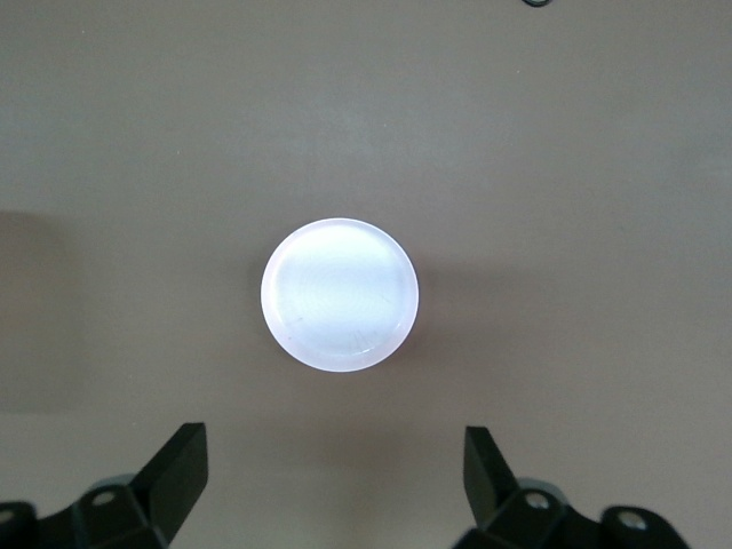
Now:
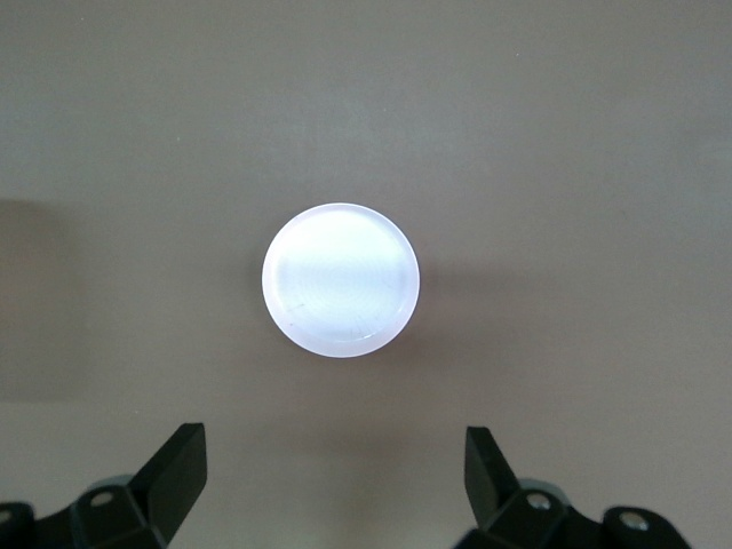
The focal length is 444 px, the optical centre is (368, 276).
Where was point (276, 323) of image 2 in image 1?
[274, 337]
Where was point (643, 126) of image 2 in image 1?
[643, 144]
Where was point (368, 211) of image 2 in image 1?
[368, 226]
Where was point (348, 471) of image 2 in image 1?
[345, 485]
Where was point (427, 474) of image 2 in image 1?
[424, 488]
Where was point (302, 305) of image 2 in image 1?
[301, 319]
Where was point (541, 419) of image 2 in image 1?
[539, 434]
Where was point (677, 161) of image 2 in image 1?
[677, 179]
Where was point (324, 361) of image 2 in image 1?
[322, 375]
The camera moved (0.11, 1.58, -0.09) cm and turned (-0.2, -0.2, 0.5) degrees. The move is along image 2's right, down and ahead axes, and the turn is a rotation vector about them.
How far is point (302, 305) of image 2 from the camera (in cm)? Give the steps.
Match in image 1: (301, 319)
Lens distortion: small
Without the rotation = (301, 319) rotated by (0.2, 0.2, -0.5) degrees = (303, 318)
Disparity in y = 318 − 305 = 13 px
Pixels from centre = 318 − 276 = 42 px
Depth = (focal length × move down − pixels from centre × move ahead) / disparity = (444 × 1.58 − 42 × (-0.09)) / 13 = (701.52 − (-3.78)) / 13 = 705.3 / 13 = 54.3 cm
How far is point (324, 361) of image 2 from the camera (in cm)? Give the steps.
Match in image 1: (322, 375)
Lens distortion: small
Without the rotation = (322, 375) rotated by (0.2, 0.2, -0.5) degrees = (324, 374)
Disparity in y = 374 − 361 = 13 px
Pixels from centre = 374 − 276 = 98 px
Depth = (focal length × move down − pixels from centre × move ahead) / disparity = (444 × 1.58 − 98 × (-0.09)) / 13 = (701.52 − (-8.82)) / 13 = 710.34 / 13 = 54.6 cm
